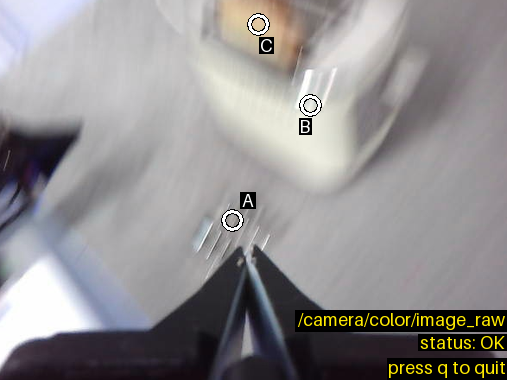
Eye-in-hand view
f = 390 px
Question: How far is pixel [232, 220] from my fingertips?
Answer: 415 mm.

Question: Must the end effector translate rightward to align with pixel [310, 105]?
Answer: Yep.

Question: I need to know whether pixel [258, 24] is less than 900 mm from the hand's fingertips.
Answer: Yep.

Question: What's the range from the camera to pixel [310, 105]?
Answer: 397 mm.

